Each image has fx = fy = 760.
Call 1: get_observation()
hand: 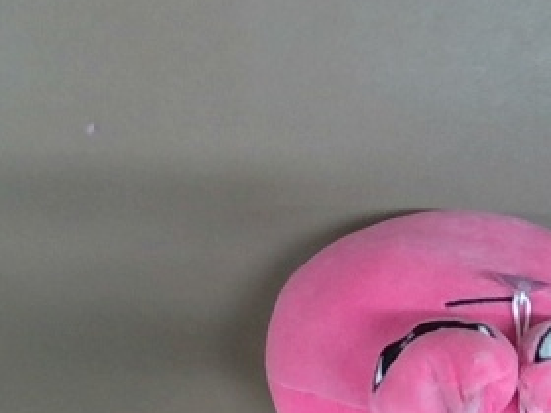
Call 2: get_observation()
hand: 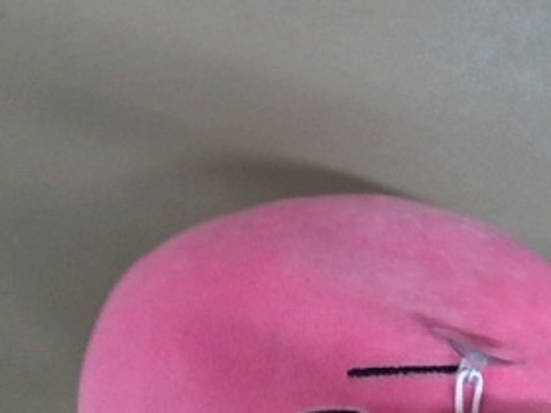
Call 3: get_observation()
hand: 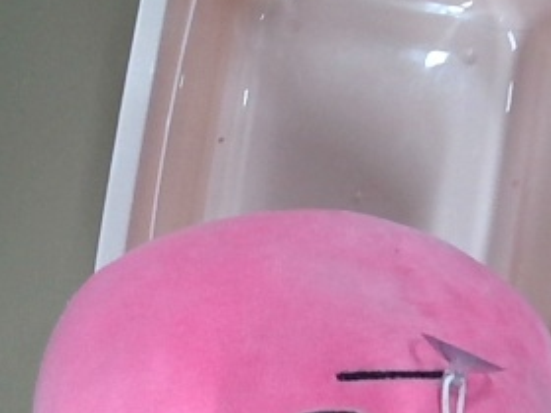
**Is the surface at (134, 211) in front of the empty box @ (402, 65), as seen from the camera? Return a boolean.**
true

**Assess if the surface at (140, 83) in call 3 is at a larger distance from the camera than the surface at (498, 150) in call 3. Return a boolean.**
false

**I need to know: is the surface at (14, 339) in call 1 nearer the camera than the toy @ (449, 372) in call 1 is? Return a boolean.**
false

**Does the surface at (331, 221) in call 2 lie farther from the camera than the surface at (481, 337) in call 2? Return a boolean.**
true

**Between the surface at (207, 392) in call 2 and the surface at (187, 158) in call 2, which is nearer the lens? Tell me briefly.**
The surface at (207, 392) in call 2, I think.

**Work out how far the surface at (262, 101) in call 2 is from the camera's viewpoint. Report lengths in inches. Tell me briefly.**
Looks like 14.8 inches.

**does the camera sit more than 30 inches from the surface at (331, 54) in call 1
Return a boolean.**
false

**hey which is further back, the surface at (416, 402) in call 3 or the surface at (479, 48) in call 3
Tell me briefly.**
The surface at (479, 48) in call 3.

